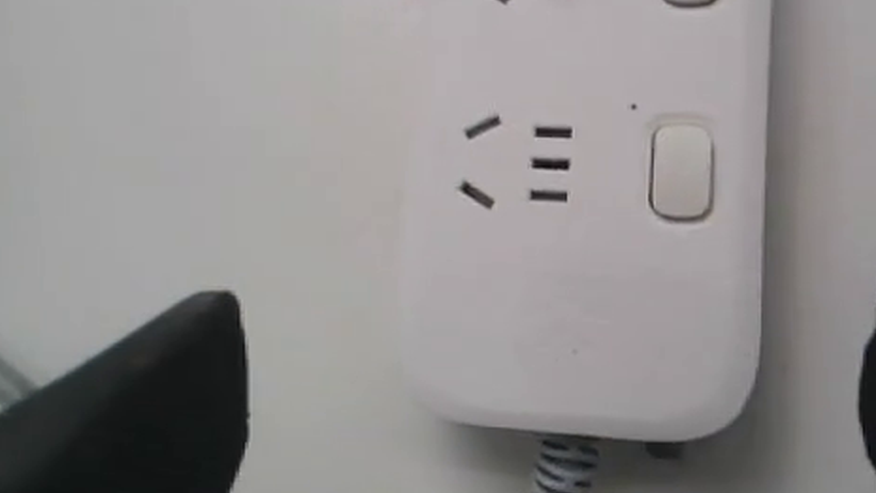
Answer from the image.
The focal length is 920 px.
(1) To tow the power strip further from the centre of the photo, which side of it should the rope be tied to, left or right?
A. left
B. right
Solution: B
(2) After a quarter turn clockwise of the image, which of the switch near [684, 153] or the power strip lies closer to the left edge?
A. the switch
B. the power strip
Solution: B
